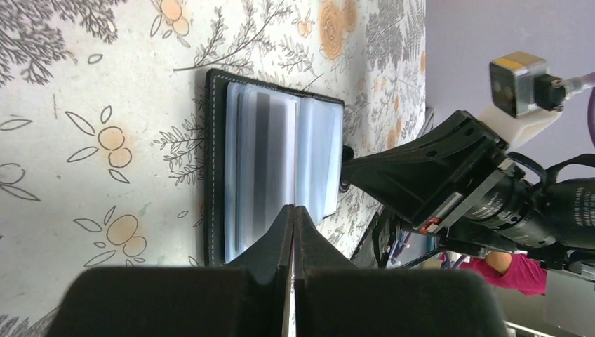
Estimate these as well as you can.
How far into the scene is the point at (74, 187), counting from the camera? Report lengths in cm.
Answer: Around 10.5cm.
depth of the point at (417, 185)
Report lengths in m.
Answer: Around 0.267m.
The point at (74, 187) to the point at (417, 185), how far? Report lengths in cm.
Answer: Around 24.5cm.
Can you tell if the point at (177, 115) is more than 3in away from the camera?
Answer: Yes.
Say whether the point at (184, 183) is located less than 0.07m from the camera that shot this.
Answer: No.
